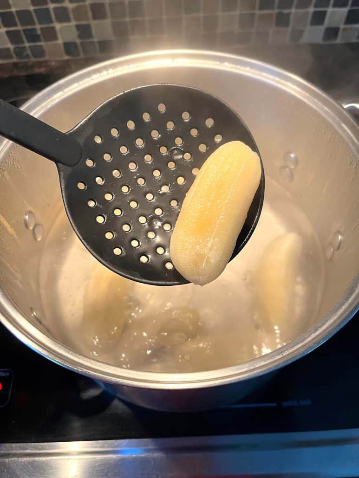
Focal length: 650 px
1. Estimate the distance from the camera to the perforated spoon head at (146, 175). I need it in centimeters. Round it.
36 centimeters
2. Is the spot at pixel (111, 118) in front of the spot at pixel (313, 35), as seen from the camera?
yes
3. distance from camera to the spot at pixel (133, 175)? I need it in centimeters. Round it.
36 centimeters
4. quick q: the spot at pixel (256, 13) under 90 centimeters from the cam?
yes
